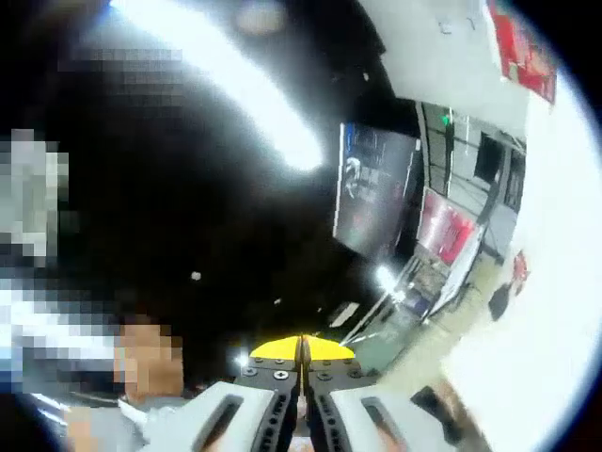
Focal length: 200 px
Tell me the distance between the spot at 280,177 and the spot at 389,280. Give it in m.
Estimated: 4.058 meters.
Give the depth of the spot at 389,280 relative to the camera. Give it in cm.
Looks like 478.3 centimeters.
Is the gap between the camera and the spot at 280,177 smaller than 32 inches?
No
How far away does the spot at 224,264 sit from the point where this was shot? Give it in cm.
Depth: 219.9 centimeters.
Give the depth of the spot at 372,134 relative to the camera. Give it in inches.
That's 24.8 inches.
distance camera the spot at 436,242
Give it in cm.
Around 71.0 centimeters.
